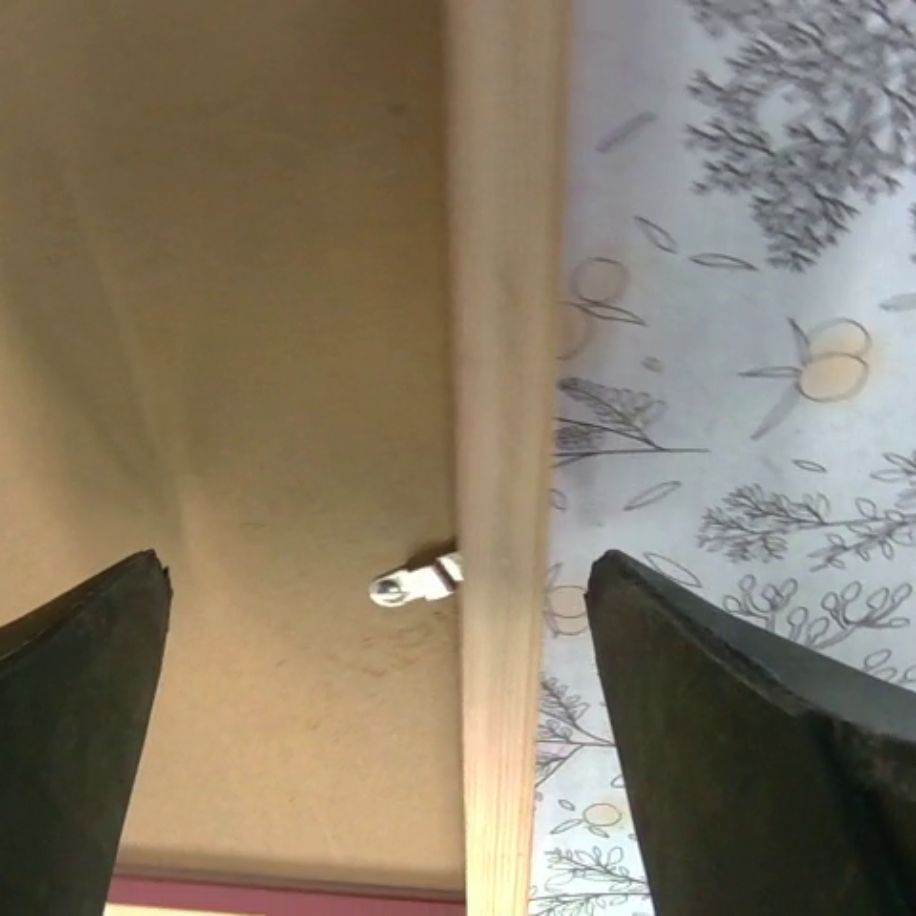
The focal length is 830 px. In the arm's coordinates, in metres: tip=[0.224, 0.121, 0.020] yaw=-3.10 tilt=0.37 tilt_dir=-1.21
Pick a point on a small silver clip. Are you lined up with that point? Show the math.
Small silver clip: at (416, 579)
Where the gripper would land: (382, 537)
Gap right in the picture ~ 0.007 m
Gap up in the picture ~ -0.009 m
Picture right, in the arm's axes = (cos(yaw), sin(yaw)) = (cos(-3.10), sin(-3.10)) = (-0.999, -0.042)
Picture up, in the arm's axes = (-sin(yaw), cos(yaw)) = (0.042, -0.999)
Move = gap right * picture right + gap up * picture up = 0.007 * (-0.999, -0.042) + (-0.009) * (0.042, -0.999) = (-0.007, 0.009) m
Goal = tip + move = (0.224, 0.121) + (-0.007, 0.009) = (0.217, 0.130) m
Distance to move = sqrt((-0.007)**2 + 0.009**2) = 0.011 m
Lined up (within 0.02 m)? 0.011 < 0.02, so yes
